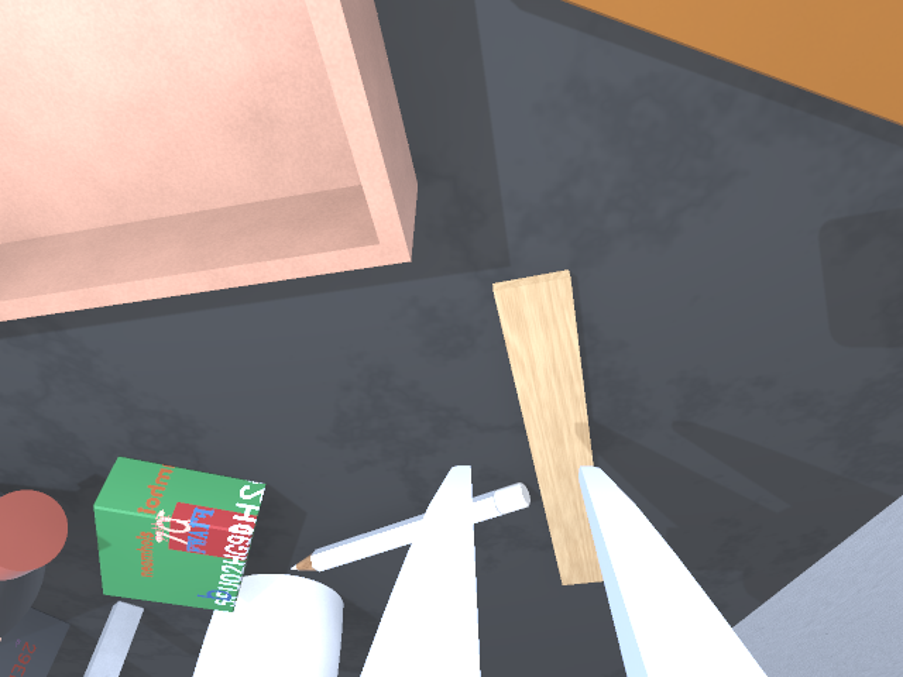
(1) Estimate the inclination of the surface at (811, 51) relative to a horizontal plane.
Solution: 0°
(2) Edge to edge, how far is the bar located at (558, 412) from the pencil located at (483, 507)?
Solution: 0.5 centimeters
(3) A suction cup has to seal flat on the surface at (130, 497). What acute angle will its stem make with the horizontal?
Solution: 0°
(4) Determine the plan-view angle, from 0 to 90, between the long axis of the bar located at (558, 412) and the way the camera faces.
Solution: 13°
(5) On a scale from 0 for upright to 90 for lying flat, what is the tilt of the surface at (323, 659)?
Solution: 1°
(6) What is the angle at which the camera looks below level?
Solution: 47°
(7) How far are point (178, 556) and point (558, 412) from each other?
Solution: 17.5 centimeters
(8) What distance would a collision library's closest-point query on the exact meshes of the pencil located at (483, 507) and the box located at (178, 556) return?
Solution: 2.2 centimeters
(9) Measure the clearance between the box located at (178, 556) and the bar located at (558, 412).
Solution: 11.7 centimeters
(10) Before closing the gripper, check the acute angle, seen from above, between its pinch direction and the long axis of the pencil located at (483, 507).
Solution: 32°
